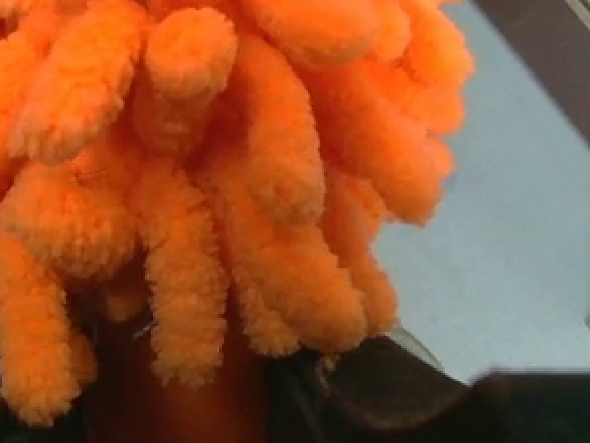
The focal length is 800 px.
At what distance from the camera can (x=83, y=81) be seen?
6.8cm

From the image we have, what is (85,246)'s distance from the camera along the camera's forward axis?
7.6cm

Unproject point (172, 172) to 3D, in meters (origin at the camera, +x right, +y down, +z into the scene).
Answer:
(-0.013, -0.005, 0.081)

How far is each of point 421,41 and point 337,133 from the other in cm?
1.6

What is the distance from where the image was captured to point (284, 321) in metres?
0.083

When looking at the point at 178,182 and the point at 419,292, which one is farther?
the point at 419,292

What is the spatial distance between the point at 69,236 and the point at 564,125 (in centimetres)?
47.0

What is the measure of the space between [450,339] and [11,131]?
366 mm

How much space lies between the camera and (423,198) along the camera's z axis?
0.289 ft

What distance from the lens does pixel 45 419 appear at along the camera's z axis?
0.221 ft

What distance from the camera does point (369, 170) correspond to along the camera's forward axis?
0.285 feet

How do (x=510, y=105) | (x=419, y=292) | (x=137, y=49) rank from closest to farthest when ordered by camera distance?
(x=137, y=49)
(x=419, y=292)
(x=510, y=105)

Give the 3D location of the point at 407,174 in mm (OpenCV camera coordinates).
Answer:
(12, -5, 87)

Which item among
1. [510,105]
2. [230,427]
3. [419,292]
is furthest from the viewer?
[510,105]

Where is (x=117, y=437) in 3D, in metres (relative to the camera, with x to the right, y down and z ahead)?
(-0.021, 0.025, 0.095)

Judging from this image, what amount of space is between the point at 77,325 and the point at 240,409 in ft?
0.069

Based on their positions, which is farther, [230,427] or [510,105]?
[510,105]

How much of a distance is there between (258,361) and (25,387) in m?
0.030

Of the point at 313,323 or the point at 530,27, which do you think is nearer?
the point at 313,323

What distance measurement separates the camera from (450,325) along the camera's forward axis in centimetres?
41.9

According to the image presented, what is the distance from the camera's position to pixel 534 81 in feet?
1.654

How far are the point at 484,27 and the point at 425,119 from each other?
431 mm

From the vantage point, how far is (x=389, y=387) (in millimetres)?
79
